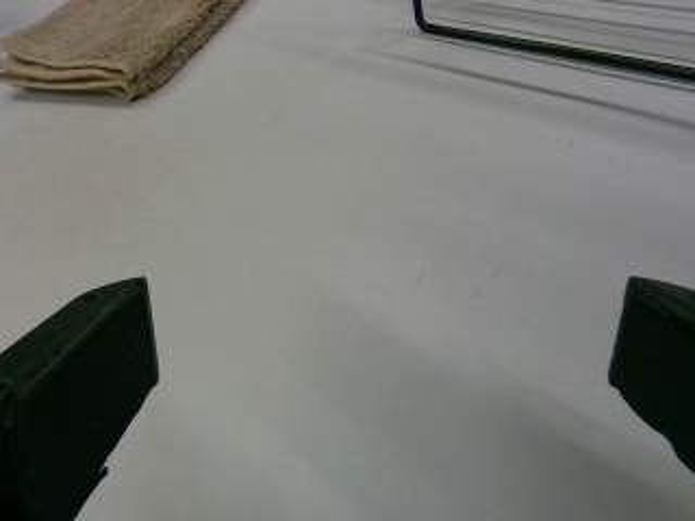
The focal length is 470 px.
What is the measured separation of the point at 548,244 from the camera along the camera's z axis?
155mm

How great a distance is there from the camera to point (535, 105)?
19.6 cm

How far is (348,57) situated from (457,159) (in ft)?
0.322

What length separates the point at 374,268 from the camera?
163mm

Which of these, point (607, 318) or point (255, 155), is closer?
point (607, 318)

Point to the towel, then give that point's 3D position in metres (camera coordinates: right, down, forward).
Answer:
[111,44], at (-0.140, -0.128, 0.275)

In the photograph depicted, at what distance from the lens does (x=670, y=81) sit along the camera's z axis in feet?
0.619

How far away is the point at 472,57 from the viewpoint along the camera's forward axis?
0.224m

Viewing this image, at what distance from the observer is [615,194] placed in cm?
16.2

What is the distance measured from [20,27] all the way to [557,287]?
449mm

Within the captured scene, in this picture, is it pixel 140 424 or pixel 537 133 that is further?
pixel 537 133

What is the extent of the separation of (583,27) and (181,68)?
8.48 inches

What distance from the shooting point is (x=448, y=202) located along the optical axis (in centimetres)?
17.3

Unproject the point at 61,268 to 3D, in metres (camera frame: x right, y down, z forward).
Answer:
(-0.120, 0.003, 0.194)

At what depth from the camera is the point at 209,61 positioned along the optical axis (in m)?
0.273

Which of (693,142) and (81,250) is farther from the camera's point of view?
(81,250)

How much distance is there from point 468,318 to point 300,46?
0.191 metres

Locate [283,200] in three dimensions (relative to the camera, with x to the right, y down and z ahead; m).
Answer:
(-0.026, -0.024, 0.191)
